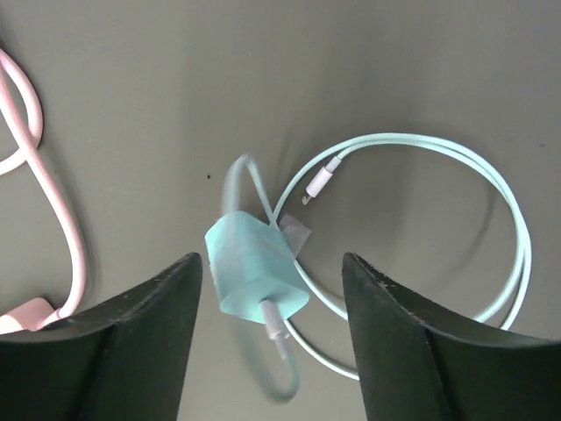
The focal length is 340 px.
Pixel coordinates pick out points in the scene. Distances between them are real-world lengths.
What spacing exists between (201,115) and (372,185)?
3.93 inches

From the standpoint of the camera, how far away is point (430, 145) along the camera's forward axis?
0.17m

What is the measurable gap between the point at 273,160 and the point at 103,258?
0.13m

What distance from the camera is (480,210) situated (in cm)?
17.5

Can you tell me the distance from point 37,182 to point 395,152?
0.22 m

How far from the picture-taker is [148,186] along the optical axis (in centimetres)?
20.4

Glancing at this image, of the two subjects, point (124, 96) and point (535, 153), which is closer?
point (535, 153)

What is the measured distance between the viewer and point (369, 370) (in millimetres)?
106

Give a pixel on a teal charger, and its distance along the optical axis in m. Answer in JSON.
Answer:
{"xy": [254, 267], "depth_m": 0.142}

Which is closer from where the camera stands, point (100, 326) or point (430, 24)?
point (100, 326)

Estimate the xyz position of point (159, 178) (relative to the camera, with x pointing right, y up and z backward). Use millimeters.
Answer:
(-71, 21, -202)

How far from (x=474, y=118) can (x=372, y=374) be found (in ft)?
0.43

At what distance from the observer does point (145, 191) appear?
0.21 metres

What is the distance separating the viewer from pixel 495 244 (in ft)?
0.58

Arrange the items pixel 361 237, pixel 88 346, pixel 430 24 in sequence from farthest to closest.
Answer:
pixel 361 237, pixel 430 24, pixel 88 346

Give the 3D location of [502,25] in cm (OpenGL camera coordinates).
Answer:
(10.0, 8.4, -15.3)

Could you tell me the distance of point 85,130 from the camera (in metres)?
0.20

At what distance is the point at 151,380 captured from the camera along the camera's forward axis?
0.294 ft
